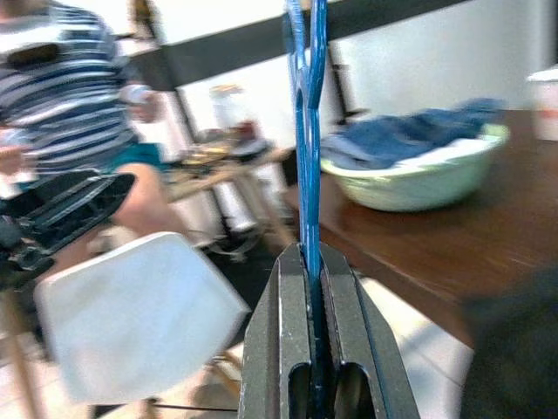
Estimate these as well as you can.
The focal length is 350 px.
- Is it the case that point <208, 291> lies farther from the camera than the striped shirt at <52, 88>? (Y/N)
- N
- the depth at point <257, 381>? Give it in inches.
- 2.6 inches, roughly.
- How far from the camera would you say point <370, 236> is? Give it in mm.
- Looks like 489 millimetres.
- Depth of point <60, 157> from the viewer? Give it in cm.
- Close to 115.5 centimetres.
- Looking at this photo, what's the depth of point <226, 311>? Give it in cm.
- I'd estimate 85.2 centimetres.
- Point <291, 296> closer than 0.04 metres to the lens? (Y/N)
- N
